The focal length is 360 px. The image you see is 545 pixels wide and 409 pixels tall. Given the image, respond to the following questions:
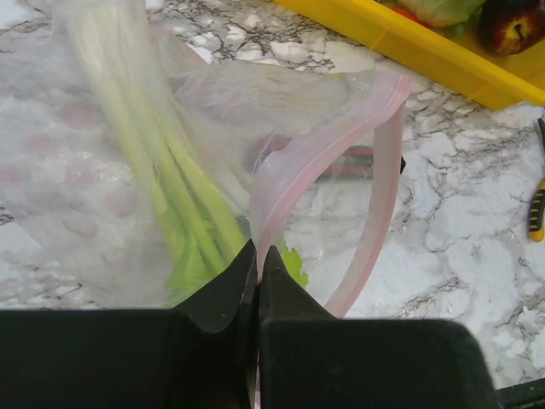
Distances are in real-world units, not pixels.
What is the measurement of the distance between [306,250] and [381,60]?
22.4cm

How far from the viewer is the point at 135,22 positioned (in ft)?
1.04

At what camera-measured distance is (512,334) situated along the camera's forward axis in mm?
373

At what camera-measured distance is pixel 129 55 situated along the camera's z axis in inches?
12.19

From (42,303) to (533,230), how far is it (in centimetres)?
48.4

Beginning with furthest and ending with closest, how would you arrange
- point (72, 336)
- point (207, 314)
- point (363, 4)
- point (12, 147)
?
point (363, 4) → point (12, 147) → point (207, 314) → point (72, 336)

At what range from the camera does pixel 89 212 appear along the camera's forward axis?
0.30 metres

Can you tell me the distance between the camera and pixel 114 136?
0.32m

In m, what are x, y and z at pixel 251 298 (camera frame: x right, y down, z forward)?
(-0.005, 0.023, 0.088)

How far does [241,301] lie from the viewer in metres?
0.09

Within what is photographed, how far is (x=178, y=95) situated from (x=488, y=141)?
341 millimetres

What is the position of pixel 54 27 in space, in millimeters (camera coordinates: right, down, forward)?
(-195, -158, 322)

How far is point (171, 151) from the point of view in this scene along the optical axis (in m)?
0.30

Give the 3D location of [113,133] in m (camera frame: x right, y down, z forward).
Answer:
(-0.140, -0.062, 0.316)

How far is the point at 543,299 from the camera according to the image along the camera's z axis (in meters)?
0.39

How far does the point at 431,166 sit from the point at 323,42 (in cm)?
17.5

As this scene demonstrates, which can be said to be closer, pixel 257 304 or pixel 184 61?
pixel 257 304

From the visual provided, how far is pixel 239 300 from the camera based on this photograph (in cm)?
8.5

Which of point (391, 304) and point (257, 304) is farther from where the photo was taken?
point (391, 304)

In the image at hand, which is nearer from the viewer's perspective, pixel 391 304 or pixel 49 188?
pixel 49 188

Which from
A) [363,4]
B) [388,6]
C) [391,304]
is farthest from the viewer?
[388,6]

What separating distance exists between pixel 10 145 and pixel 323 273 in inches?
11.56

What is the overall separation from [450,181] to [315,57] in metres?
0.20
